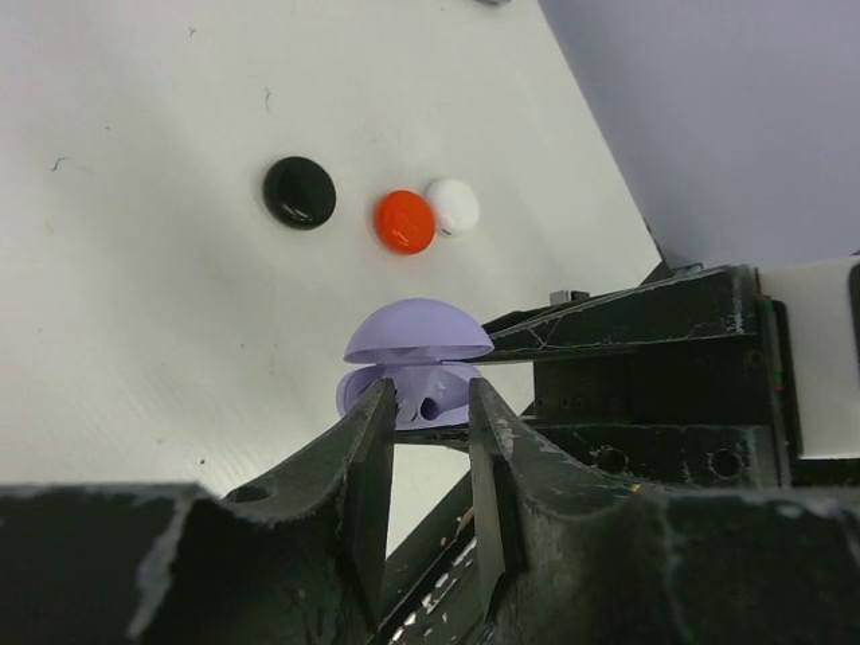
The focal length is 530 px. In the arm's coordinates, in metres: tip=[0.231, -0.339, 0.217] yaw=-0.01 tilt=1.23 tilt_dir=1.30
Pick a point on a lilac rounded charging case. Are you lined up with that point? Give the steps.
Lilac rounded charging case: at (417, 339)
Where the gripper would land if lowered vertically: (233, 429)
Offset right in the image ≈ -0.002 m
Offset up in the image ≈ 0.014 m
Image right, in the arm's axes = (cos(yaw), sin(yaw)) = (cos(-0.01), sin(-0.01)) = (1.000, -0.010)
Image up, in the arm's axes = (-sin(yaw), cos(yaw)) = (0.010, 1.000)
Move = offset right * image right + offset up * image up = -0.002 * (1.000, -0.010) + 0.014 * (0.010, 1.000) = (-0.002, 0.014) m
New position = tip + move = (0.231, -0.339) + (-0.002, 0.014) = (0.229, -0.325) m
Length of the move = sqrt((-0.002)^2 + 0.014^2) = 0.014 m
Lined up (within 0.02 m)? 0.014 < 0.02, so yes
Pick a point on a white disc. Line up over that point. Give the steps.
White disc: at (452, 198)
Where the gripper would land if lowered vertically: (233, 429)
Offset right in the image ≈ 0.143 m
Offset up in the image ≈ 0.182 m
Image right, in the arm's axes = (cos(yaw), sin(yaw)) = (cos(-0.01), sin(-0.01)) = (1.000, -0.010)
Image up, in the arm's axes = (-sin(yaw), cos(yaw)) = (0.010, 1.000)
Move = offset right * image right + offset up * image up = 0.143 * (1.000, -0.010) + 0.182 * (0.010, 1.000) = (0.145, 0.181) m
New position = tip + move = (0.231, -0.339) + (0.145, 0.181) = (0.376, -0.158) m
Length of the move = sqrt(0.145^2 + 0.181^2) = 0.232 m
Already lined up (within 0.02 m)? 0.232 >= 0.02, so no
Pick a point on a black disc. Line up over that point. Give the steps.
Black disc: at (300, 195)
Where the gripper would land if lowered vertically: (233, 429)
Offset right in the image ≈ 0.022 m
Offset up in the image ≈ 0.148 m
Image right, in the arm's axes = (cos(yaw), sin(yaw)) = (cos(-0.01), sin(-0.01)) = (1.000, -0.010)
Image up, in the arm's axes = (-sin(yaw), cos(yaw)) = (0.010, 1.000)
Move = offset right * image right + offset up * image up = 0.022 * (1.000, -0.010) + 0.148 * (0.010, 1.000) = (0.023, 0.148) m
New position = tip + move = (0.231, -0.339) + (0.023, 0.148) = (0.254, -0.191) m
Length of the move = sqrt(0.023^2 + 0.148^2) = 0.150 m
Already lined up (within 0.02 m)? 0.150 >= 0.02, so no
